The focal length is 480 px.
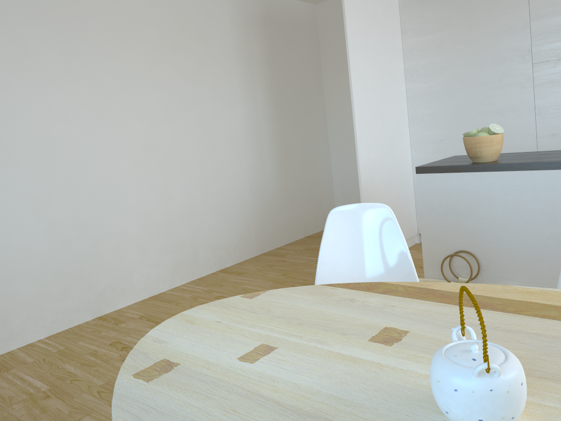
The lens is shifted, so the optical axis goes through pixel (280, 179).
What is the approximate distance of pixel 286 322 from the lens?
1288 millimetres

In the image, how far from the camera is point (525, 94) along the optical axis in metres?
3.96

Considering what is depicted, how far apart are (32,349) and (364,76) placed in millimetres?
3156

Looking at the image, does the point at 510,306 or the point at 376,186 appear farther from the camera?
the point at 376,186

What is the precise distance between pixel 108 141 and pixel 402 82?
2.69 meters

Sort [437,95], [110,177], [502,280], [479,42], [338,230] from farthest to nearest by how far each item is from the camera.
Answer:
[437,95]
[479,42]
[110,177]
[502,280]
[338,230]

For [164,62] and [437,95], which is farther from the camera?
[437,95]

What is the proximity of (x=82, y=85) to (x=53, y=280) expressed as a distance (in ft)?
4.67

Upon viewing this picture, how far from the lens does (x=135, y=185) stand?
391 cm

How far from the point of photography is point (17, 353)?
10.3 feet

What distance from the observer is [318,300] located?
1.43 meters

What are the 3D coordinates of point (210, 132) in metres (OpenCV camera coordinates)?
(-0.65, -0.44, 4.53)

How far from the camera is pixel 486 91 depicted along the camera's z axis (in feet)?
13.6

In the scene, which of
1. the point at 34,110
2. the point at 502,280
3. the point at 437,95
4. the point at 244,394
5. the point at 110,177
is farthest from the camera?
the point at 437,95

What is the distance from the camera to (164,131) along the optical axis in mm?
4136

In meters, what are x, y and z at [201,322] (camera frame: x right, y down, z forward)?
(-0.22, 0.40, 1.35)

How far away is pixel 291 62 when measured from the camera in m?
5.46

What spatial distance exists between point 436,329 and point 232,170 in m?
3.72

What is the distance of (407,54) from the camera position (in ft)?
14.9

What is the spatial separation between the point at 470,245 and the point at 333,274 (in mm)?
1019

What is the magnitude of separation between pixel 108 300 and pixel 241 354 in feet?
9.56

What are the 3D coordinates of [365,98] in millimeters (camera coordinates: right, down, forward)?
(710, -674, 4043)

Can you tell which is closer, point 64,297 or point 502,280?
point 502,280
